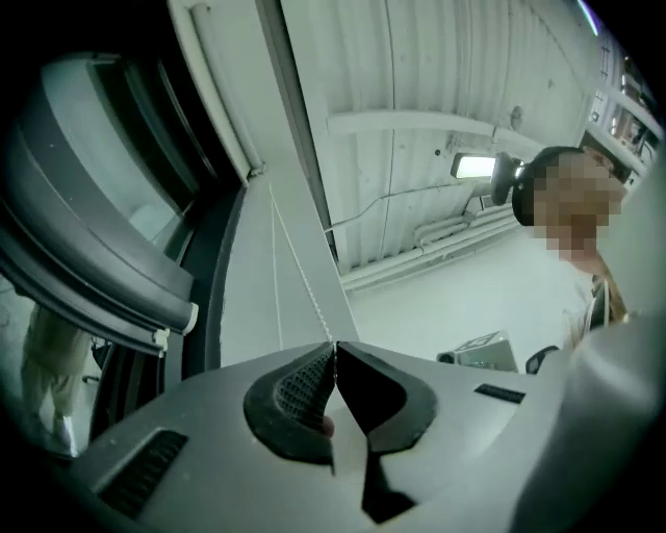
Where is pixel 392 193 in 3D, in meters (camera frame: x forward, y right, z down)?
(1.343, 0.546, -0.684)

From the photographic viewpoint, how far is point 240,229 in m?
0.407

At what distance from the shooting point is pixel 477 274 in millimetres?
1829

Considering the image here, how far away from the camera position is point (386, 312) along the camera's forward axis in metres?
1.754

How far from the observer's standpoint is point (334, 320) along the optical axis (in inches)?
9.10

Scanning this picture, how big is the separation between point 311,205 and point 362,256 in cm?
168.5

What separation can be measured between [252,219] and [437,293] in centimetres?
212.5

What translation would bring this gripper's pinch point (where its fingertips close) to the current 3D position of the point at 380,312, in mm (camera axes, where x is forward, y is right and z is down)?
(1652, 530, 490)

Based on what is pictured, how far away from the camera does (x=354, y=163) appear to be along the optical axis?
3.454ft

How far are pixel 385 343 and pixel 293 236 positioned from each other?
5.422 feet

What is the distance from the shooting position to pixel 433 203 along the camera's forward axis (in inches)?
61.30

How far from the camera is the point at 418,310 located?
1.712 m

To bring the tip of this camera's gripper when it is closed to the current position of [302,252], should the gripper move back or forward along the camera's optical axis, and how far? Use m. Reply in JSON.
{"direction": "forward", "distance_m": 0.207}

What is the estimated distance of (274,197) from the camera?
0.474m

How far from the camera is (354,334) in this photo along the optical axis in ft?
0.702

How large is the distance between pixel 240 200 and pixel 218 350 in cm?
47.3

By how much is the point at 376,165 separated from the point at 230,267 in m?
1.244

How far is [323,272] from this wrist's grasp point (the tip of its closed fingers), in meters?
0.180

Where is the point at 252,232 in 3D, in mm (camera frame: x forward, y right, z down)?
(388, -218, -90)

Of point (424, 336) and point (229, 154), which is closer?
point (229, 154)

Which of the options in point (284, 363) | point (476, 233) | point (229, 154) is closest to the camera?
point (284, 363)

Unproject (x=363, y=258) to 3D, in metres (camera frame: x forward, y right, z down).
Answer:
(2.075, 0.393, -0.102)

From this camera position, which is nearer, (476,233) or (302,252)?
(302,252)

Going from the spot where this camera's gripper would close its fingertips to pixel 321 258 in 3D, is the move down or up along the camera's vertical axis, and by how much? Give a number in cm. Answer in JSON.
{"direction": "up", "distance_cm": 6.8}

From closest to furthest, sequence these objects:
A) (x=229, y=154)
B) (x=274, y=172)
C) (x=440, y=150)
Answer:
(x=229, y=154) → (x=274, y=172) → (x=440, y=150)

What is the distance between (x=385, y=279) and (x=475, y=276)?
1392mm
